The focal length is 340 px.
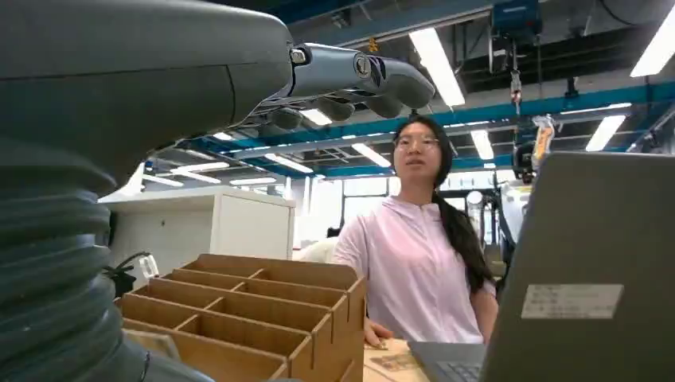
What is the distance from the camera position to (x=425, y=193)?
3.266 ft

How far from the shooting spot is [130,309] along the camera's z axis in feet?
0.989

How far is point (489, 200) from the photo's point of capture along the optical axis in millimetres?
1952

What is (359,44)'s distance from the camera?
2.693m

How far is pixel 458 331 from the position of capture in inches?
32.84

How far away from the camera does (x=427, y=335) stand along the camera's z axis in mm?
826

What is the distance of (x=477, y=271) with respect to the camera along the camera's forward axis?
3.055ft

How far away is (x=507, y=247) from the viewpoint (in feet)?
5.785
